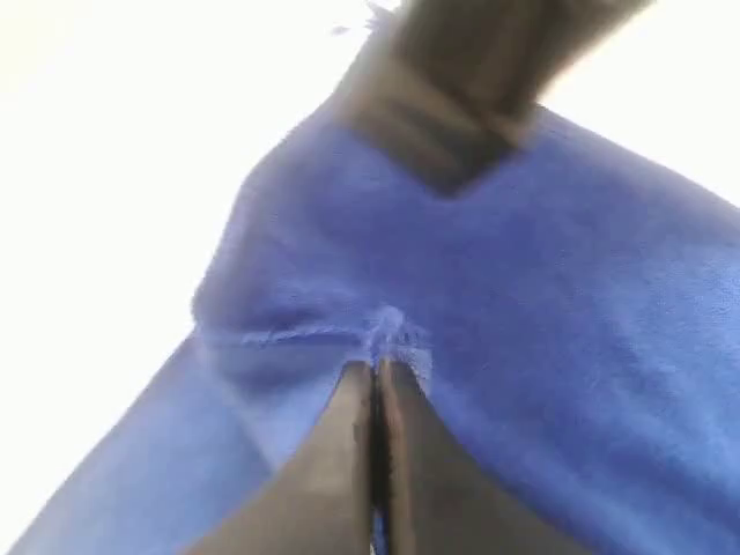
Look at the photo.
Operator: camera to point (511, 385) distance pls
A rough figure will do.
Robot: roughly 21 centimetres
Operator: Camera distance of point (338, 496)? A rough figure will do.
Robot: roughly 7 centimetres
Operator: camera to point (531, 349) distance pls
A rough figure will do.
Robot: roughly 21 centimetres
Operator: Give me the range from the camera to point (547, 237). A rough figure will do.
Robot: roughly 23 centimetres
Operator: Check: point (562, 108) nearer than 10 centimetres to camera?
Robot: no
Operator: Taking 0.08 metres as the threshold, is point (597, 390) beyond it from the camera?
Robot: yes
